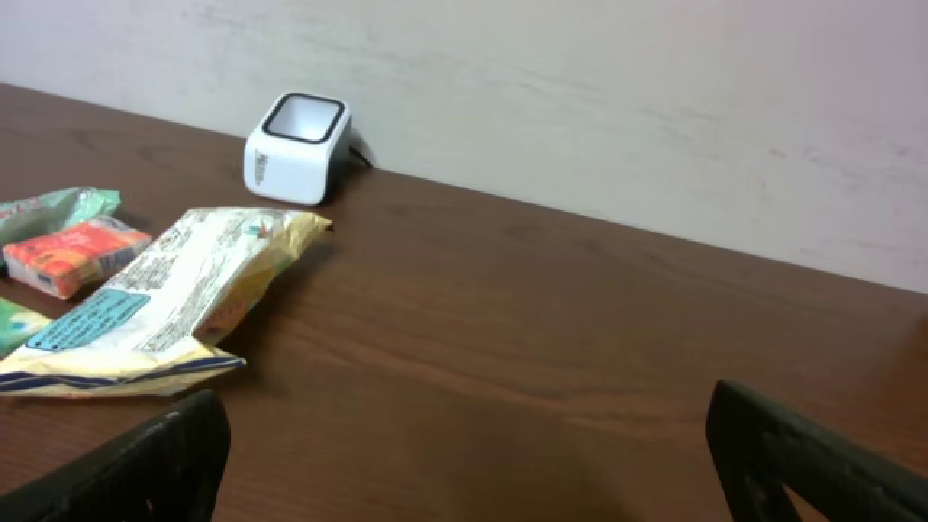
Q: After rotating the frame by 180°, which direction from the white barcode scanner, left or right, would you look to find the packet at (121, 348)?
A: Right.
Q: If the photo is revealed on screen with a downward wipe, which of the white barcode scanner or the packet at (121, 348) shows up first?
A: The white barcode scanner.
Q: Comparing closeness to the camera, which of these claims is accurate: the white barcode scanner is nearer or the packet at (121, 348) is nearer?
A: The packet is nearer.
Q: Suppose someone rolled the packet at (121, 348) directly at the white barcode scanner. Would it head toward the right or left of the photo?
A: Right.
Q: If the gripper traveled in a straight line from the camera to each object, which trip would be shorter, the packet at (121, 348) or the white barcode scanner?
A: The packet.
